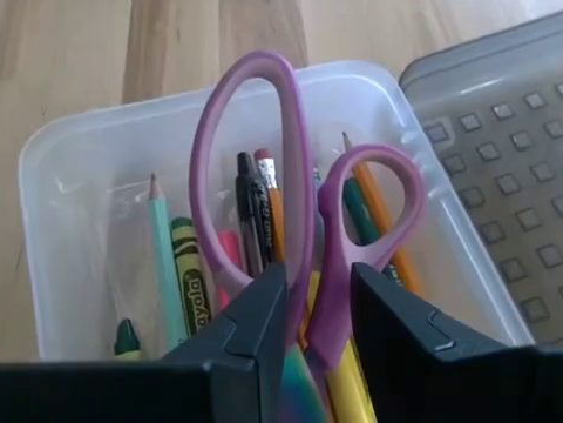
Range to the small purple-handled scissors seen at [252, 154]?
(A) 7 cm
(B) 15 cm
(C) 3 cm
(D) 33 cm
B
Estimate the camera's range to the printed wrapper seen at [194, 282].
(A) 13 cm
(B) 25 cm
A
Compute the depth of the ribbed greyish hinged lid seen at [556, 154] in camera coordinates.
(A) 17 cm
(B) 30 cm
A
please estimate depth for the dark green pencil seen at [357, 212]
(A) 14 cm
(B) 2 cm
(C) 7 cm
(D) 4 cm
A
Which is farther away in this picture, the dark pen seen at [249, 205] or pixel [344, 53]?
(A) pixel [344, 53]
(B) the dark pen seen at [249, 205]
A
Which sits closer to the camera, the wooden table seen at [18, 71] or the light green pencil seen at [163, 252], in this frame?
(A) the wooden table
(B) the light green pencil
B
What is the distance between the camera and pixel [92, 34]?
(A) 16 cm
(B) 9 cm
A
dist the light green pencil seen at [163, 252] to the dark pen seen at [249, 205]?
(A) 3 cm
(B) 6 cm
A
